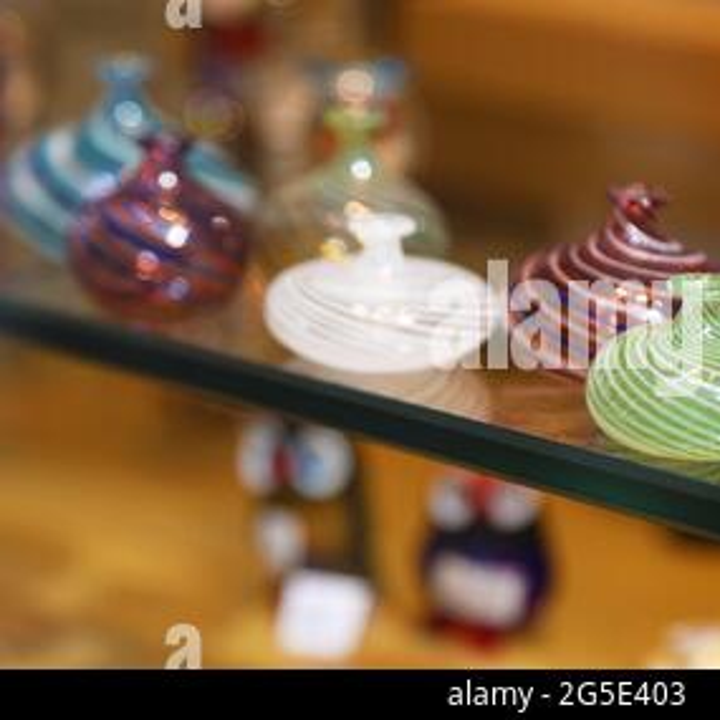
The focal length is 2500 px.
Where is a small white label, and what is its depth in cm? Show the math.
Location: (322, 615)
Opposite edges: (276, 632), (372, 594)
Apparent size = √((372 - 276)² + (632 - 594)²) = 103 px
Actual size ≈ 4.6 cm
Depth = focal length × actual size / apparent size = 2500 × 4.6 / 103 = 111.7 cm
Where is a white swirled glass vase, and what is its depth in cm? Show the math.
Location: (380, 306)
Opposite edges: (266, 301), (496, 314)
Apparent size = √((496 - 266)² + (314 - 301)²) = 230 px
Actual size ≈ 7.4 cm
Depth = focal length × actual size / apparent size = 2500 × 7.4 / 230 = 80.4 cm
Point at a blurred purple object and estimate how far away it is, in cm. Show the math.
Location: (160, 241)
Opposite edges: (87, 289), (221, 200)
Apparent size = √((221 - 87)² + (289 - 200)²) = 161 px
Actual size ≈ 5.5 cm
Depth = focal length × actual size / apparent size = 2500 × 5.5 / 161 = 85.4 cm
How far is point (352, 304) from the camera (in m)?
0.802
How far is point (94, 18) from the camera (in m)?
1.493
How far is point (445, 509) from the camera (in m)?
1.117
